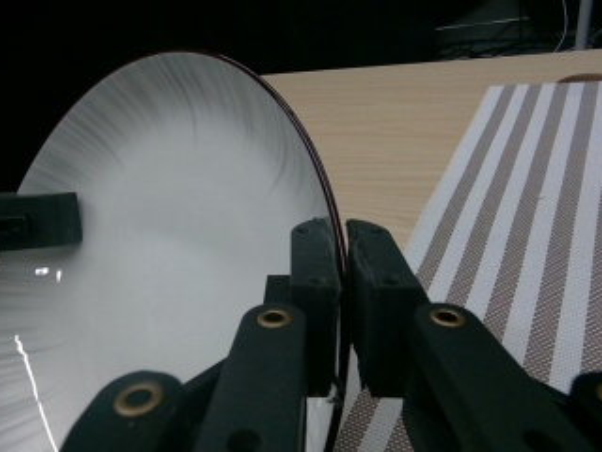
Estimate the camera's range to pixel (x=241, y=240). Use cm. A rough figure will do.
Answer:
16 centimeters
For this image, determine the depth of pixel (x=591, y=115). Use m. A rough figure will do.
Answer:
0.34 meters
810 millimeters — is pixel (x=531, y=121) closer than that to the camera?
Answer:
yes
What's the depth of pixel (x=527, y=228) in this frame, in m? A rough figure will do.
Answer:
0.26 meters
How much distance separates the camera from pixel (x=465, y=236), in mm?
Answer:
272 millimeters
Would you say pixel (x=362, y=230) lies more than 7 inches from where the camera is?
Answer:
no
